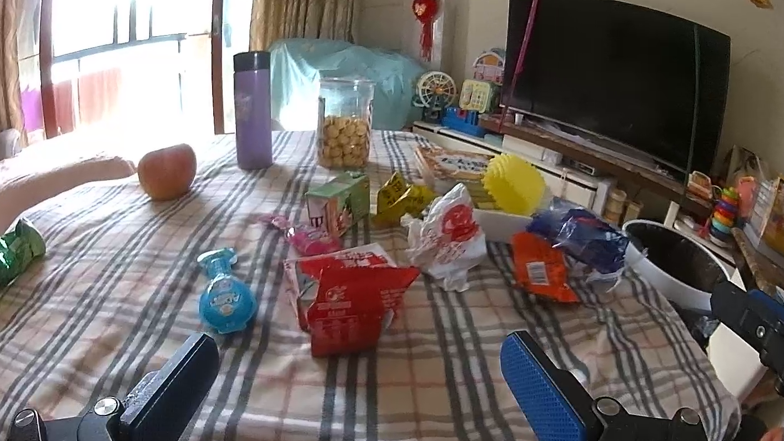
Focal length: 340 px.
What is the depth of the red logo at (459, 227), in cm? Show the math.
Physical span: about 3.1 cm
Edges: (452, 207), (464, 241)
Span in the image = sqrt((464 - 452)^2 + (241 - 207)^2) = 36 px
Distance from the camera = focal length * physical span / span in the image = 340 * 3.1 / 36 = 29.3 cm
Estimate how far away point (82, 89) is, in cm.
245.1
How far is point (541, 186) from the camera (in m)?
0.40
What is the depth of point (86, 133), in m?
2.65
